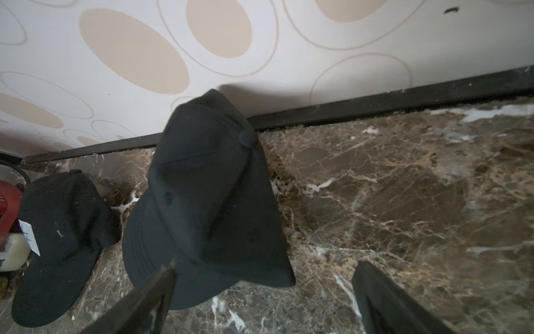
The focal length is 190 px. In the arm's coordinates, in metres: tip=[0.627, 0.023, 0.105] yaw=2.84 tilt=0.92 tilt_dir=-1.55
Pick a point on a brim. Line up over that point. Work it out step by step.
Brim: pixel (151, 249)
Going straight down, the gripper lands at: (282, 268)
Gap right in the picture ≈ -0.171 m
Gap up in the picture ≈ 0.009 m
Picture right, in the arm's axes = (cos(yaw), sin(yaw)) = (cos(2.84), sin(2.84)) = (-0.955, 0.297)
Picture up, in the arm's axes = (-sin(yaw), cos(yaw)) = (-0.297, -0.955)
Move = gap right · picture right + gap up · picture up = -0.171 · (-0.955, 0.297) + 0.009 · (-0.297, -0.955) = (0.161, -0.059) m
Target = tip + move = (0.627, 0.023) + (0.161, -0.059) = (0.788, -0.036) m
Length of the move = √(0.161² + (-0.059)²) = 0.171 m
Lined up to begin with (within 0.02 m)? 0.171 ≥ 0.02, so no
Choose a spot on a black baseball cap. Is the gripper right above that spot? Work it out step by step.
Black baseball cap: pixel (204, 219)
Going straight down, the gripper lands at: (282, 268)
Gap right in the picture ≈ -0.048 m
Gap up in the picture ≈ 0.027 m
Picture right, in the arm's axes = (cos(yaw), sin(yaw)) = (cos(2.84), sin(2.84)) = (-0.955, 0.297)
Picture up, in the arm's axes = (-sin(yaw), cos(yaw)) = (-0.297, -0.955)
Move = gap right · picture right + gap up · picture up = -0.048 · (-0.955, 0.297) + 0.027 · (-0.297, -0.955) = (0.038, -0.040) m
Target = tip + move = (0.627, 0.023) + (0.038, -0.040) = (0.665, -0.017) m
Length of the move = √(0.038² + (-0.040)²) = 0.055 m
Lined up (within 0.02 m)? 0.055 ≥ 0.02, so no
